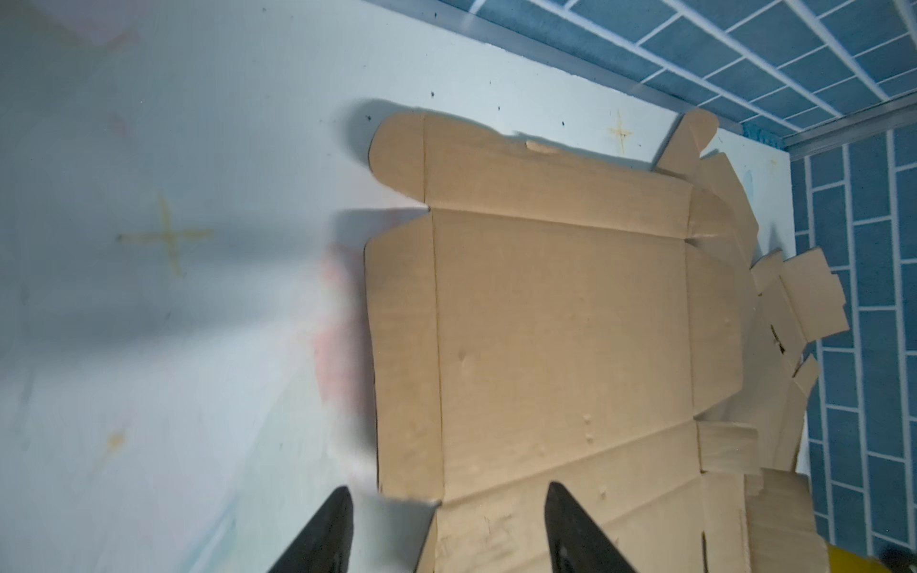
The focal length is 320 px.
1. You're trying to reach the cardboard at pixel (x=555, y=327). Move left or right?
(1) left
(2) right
(2)
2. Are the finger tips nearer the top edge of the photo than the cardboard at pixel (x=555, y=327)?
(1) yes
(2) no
(2)
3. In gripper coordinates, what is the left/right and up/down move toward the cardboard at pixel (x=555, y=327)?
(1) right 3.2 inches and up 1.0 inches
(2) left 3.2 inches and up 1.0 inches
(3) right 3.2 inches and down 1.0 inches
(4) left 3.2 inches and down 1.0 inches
(3)
